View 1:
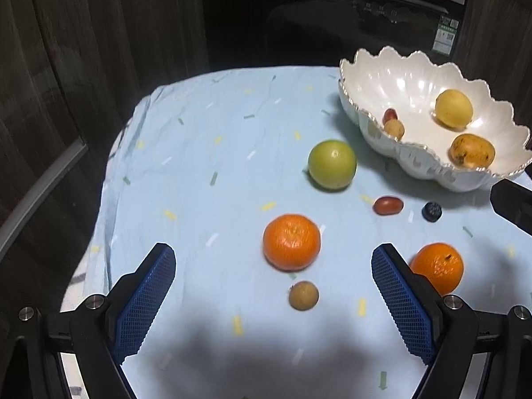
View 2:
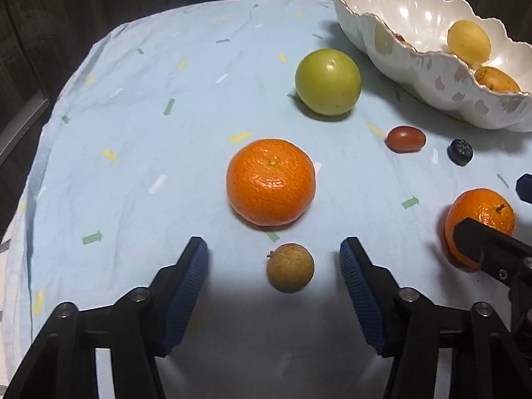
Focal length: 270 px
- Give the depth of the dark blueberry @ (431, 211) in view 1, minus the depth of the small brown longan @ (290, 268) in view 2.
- 12.7 centimeters.
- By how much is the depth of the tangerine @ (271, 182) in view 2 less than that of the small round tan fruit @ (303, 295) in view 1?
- 5.6 centimeters.
